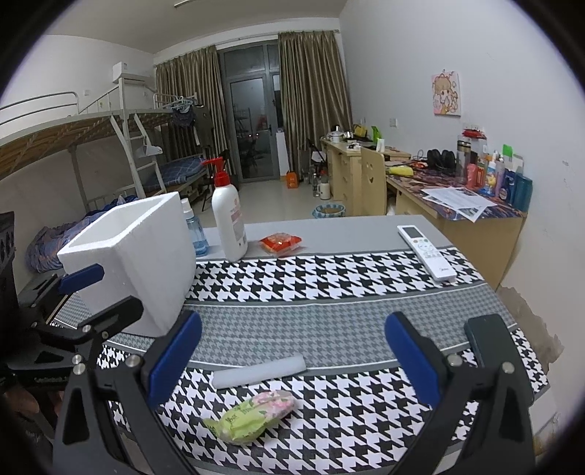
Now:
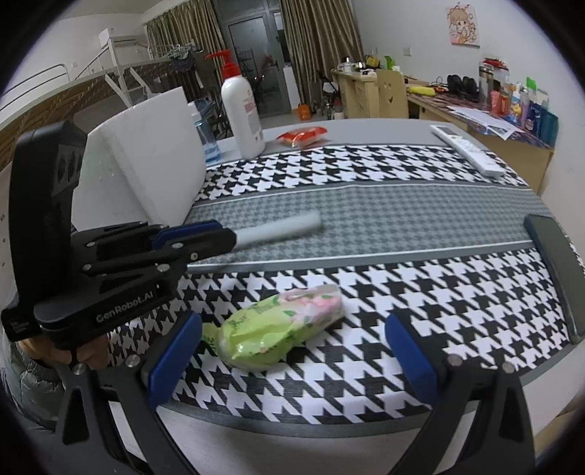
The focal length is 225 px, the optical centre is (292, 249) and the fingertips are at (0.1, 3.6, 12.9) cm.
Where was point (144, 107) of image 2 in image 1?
[148, 221]
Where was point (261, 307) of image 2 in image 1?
[245, 409]
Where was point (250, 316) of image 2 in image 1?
[239, 415]
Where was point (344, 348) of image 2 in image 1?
[291, 430]
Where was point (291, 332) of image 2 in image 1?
[265, 423]
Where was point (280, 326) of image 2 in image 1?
[258, 420]
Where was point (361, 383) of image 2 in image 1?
[300, 452]
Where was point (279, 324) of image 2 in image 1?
[258, 419]
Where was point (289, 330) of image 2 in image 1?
[264, 422]
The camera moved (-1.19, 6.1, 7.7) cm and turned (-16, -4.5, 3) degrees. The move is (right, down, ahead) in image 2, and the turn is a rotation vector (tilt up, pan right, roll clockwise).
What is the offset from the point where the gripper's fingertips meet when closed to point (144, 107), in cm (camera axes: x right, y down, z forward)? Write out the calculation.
In image 1: (148, 221)
Lens distortion: too large to triangulate
Depth by eye ≈ 17.0 cm
Right of the camera ≈ -16.3 cm
Down from the camera ≈ -15.6 cm
Offset = (right, down, depth) - fingertips = (-16.3, -15.6, 17.0) - (0.1, 3.6, 12.9) = (-16.4, -19.2, 4.1) cm
Between the fingers? no
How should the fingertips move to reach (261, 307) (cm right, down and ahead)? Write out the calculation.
In image 1: (245, 409)
Lens distortion: too large to triangulate
Depth by eye ≈ 12.4 cm
Right of the camera = (x - centre x) * depth / focal length = (261 - 292) * 12.4 / 225 = -1.7 cm
Down from the camera = (y - centre y) * depth / focal length = (307 - 249) * 12.4 / 225 = 3.2 cm
Offset = (right, down, depth) - fingertips = (-1.7, 3.2, 12.4) - (0.1, 3.6, 12.9) = (-1.8, -0.4, -0.5) cm
Between the fingers? yes
